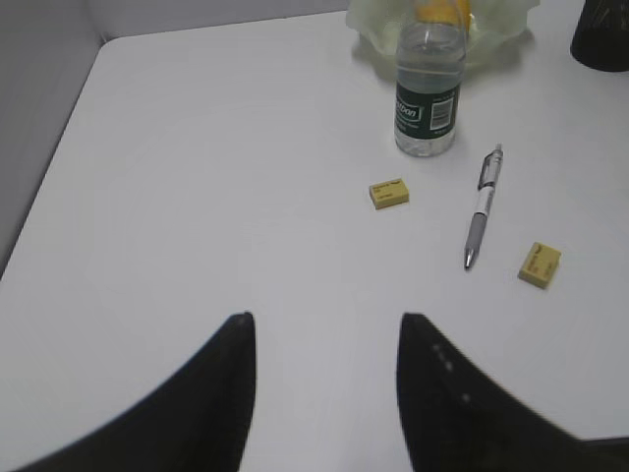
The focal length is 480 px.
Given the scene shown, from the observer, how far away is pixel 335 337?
1.220 ft

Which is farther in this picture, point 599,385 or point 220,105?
point 220,105

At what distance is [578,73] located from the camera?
1.778 ft

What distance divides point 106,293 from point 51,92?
281 mm

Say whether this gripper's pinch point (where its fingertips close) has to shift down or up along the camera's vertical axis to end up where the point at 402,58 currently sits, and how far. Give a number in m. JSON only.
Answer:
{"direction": "up", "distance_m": 0.174}

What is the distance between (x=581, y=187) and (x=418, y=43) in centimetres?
19.6

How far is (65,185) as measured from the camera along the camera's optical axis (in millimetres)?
519

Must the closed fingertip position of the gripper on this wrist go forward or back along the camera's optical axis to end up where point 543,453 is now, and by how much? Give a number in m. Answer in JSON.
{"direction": "back", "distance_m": 0.055}

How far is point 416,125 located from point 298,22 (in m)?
0.319

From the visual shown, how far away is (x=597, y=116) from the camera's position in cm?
49.6

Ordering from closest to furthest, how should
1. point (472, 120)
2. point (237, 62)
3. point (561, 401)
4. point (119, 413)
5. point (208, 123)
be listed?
point (561, 401)
point (119, 413)
point (472, 120)
point (208, 123)
point (237, 62)

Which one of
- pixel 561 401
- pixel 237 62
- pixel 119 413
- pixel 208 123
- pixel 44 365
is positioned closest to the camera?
pixel 561 401

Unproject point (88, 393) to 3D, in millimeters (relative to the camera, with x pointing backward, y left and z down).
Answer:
(-366, 170, 132)

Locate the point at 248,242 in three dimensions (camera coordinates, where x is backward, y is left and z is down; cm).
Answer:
(-44.2, 6.1, 2.3)

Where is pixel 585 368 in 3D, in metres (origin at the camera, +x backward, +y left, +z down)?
(-0.337, -0.187, 0.104)

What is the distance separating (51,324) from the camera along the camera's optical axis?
410 mm

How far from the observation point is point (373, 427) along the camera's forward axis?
12.91 inches

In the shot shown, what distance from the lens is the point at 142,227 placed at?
468mm

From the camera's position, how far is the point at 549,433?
0.070 meters

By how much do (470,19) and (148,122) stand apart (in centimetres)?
41.0

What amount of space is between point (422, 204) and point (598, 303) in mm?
159

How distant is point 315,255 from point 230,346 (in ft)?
1.074

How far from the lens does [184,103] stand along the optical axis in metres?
0.591

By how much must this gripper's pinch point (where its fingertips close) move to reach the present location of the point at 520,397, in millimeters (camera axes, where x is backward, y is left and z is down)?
(-210, -136, 87)

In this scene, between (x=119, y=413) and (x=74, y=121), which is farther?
(x=74, y=121)

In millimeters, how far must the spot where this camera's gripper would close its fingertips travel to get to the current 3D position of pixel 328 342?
258

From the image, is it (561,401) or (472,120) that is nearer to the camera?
(561,401)
